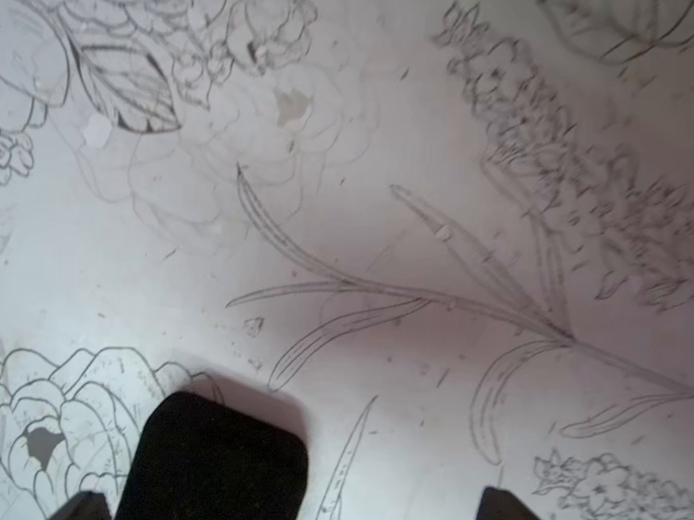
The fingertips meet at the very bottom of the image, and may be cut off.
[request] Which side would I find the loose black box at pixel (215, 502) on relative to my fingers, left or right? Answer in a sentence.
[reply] I'm going with left.
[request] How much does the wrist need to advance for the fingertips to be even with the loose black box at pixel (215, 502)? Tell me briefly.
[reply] Approximately 3.3 cm.
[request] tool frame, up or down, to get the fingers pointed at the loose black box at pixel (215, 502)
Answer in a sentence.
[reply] It's down.
